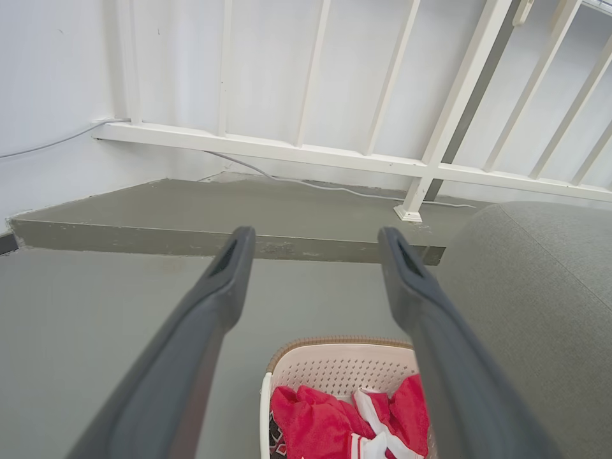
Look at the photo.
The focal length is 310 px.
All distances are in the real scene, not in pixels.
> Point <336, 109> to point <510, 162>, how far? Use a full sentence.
From point <336, 109> to point <510, 162> it is 65.0 centimeters.
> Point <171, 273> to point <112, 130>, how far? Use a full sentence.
From point <171, 273> to point <112, 130> it is 35.2 centimeters.
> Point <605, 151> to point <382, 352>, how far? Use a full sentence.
From point <605, 151> to point <382, 352> it is 113.4 centimeters.
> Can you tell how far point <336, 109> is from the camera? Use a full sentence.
The distance from the camera to point <336, 109> is 101.2 centimeters.
